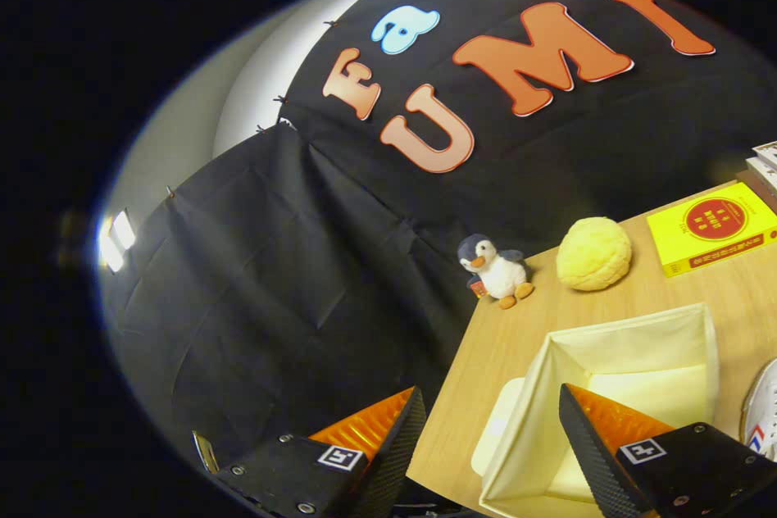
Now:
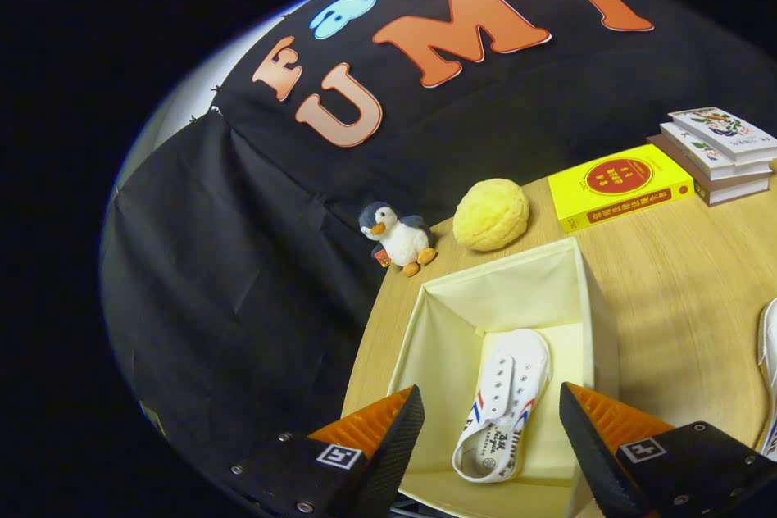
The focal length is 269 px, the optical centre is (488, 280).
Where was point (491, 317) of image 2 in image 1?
[603, 362]
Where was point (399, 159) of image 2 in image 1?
[493, 189]
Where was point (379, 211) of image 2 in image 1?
[479, 245]
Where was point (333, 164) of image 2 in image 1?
[424, 190]
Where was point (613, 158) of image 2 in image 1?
[709, 198]
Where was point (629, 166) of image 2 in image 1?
[724, 208]
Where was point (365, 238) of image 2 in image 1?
[459, 268]
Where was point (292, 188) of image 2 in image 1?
[378, 211]
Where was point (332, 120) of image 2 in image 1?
[421, 145]
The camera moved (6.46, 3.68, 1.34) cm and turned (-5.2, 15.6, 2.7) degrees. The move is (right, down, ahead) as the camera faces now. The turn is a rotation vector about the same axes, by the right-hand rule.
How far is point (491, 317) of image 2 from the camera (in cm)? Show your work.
Match in image 1: (603, 362)
Lens distortion: too large to triangulate
Depth ≈ 35.4 cm
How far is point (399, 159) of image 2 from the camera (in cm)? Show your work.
Match in image 1: (493, 189)
Lens distortion: too large to triangulate
Depth ≈ 72.2 cm
